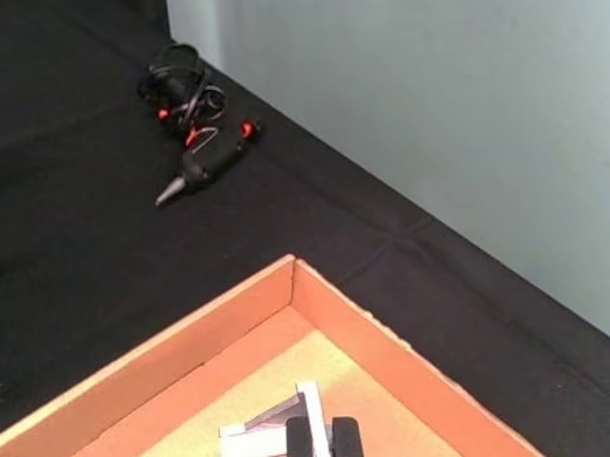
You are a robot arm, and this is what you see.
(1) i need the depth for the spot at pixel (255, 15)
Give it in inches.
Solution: 36.4 in
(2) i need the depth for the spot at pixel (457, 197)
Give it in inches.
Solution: 29.4 in
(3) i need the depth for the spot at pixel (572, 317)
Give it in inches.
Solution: 13.5 in
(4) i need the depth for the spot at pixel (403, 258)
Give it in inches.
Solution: 14.5 in
